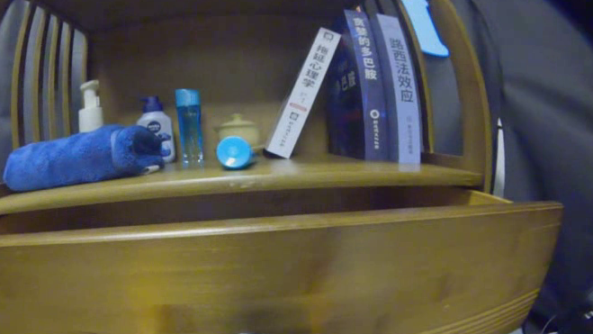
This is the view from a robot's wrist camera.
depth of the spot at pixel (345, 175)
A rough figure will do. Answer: Depth: 10 inches.
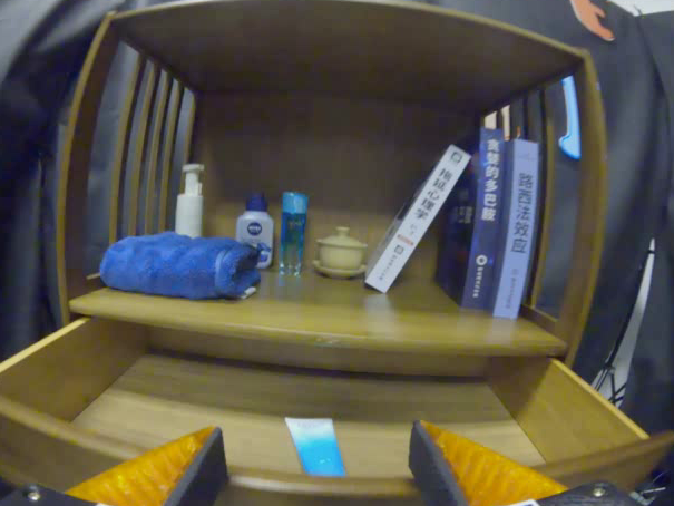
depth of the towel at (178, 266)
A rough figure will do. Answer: Depth: 14 inches.
